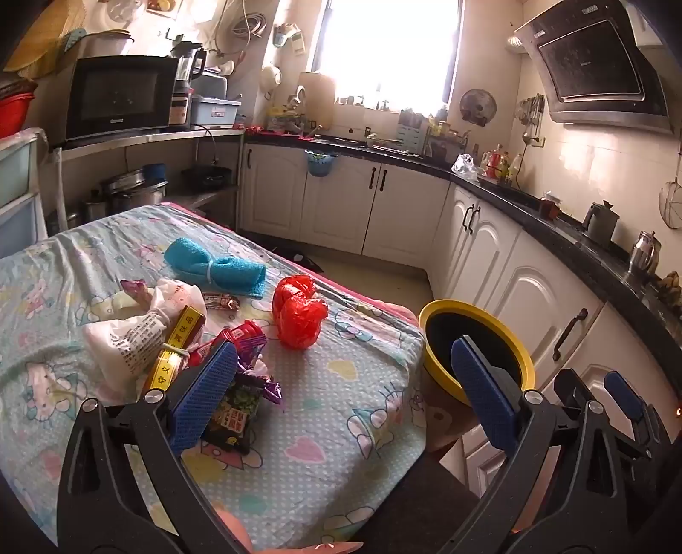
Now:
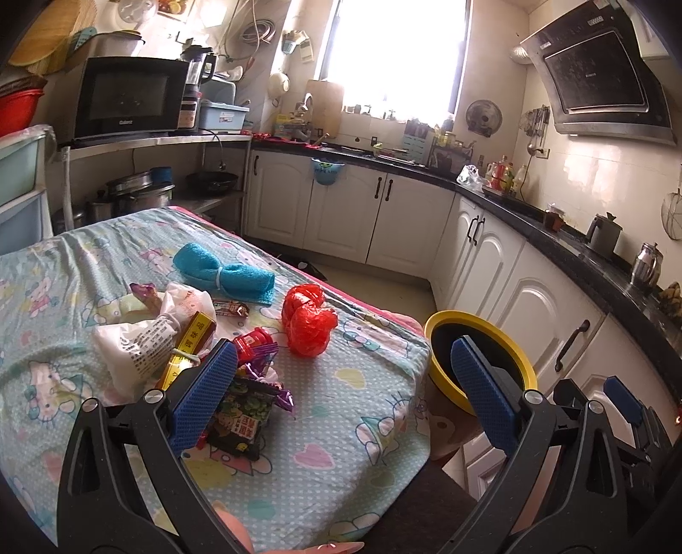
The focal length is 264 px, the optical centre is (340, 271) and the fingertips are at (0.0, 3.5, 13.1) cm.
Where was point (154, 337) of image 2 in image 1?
[144, 332]
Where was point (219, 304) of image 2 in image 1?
[210, 298]
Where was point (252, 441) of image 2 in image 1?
[242, 435]
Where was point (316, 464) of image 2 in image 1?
[308, 458]
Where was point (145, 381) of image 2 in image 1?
[136, 376]
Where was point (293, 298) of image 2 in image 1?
[283, 289]
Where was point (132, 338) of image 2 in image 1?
[122, 334]
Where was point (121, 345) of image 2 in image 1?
[110, 342]
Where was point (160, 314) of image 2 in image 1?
[150, 309]
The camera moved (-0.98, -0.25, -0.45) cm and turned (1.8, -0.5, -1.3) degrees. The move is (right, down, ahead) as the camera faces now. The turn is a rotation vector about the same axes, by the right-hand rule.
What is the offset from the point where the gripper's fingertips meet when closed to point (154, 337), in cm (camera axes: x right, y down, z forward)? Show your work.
Match in image 1: (144, 332)
Lens distortion: too large to triangulate
Depth ≈ 19.0 cm
Right of the camera ≈ -16.9 cm
Down from the camera ≈ 6.0 cm
From the fingertips = (right, down, depth) - fingertips = (-16.9, 6.0, 19.0) - (0.0, 3.5, 13.1) = (-16.9, 2.5, 5.9) cm
Between the fingers? no
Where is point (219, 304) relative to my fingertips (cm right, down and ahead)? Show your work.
Match in image 1: (210, 298)
Lens distortion: small
With the camera's turn undone = (210, 298) rotated by (-1.8, 0.5, 1.3) degrees = (212, 303)
Shift in x = 212 - 219 = -7 px, too small to triangulate
Depth ≈ 33.2 cm
Right of the camera ≈ -16.7 cm
Down from the camera ≈ 4.6 cm
From the fingertips = (right, down, depth) - fingertips = (-16.7, 4.6, 33.2) - (0.0, 3.5, 13.1) = (-16.7, 1.1, 20.1) cm
Between the fingers? no
